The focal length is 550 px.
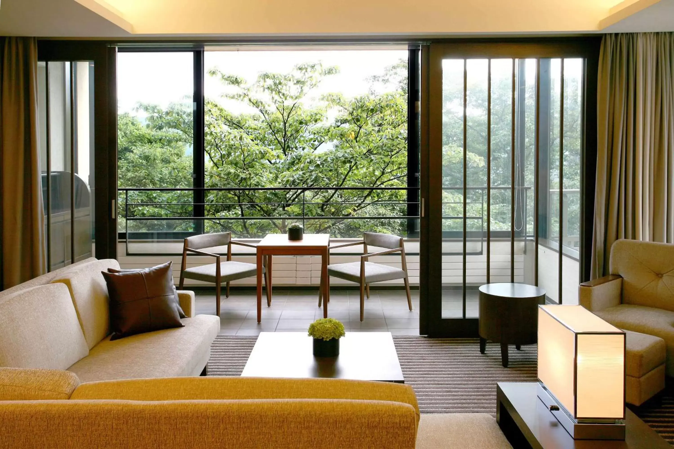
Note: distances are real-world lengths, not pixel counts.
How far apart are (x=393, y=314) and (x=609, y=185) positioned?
2062 mm

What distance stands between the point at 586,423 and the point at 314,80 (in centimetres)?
686

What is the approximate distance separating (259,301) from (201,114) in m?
2.26

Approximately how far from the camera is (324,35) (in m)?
3.92

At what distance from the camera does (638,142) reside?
12.8 feet

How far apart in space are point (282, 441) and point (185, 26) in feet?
11.2

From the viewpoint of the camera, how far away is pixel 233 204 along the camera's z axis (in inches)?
220

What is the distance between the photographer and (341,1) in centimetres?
382

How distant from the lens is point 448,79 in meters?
4.05

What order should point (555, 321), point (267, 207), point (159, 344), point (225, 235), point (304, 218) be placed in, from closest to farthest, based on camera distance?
point (555, 321), point (159, 344), point (225, 235), point (304, 218), point (267, 207)

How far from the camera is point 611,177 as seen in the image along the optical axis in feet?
13.0

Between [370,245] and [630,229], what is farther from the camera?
[370,245]

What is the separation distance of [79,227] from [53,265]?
13.5 inches

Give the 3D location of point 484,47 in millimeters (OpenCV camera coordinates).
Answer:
(1071, -1289, 3996)

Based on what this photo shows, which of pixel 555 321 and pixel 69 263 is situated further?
pixel 69 263

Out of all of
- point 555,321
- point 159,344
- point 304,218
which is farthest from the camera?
point 304,218

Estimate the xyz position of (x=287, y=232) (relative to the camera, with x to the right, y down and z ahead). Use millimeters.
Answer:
(-562, 85, 6199)

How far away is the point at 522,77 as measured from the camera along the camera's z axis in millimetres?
4055

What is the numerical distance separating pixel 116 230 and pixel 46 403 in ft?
10.7

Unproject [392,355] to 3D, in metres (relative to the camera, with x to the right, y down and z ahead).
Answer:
(0.28, 0.67, 2.80)

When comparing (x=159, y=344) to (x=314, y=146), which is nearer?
(x=159, y=344)

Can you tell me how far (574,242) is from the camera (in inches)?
164

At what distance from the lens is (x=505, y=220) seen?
13.6 feet
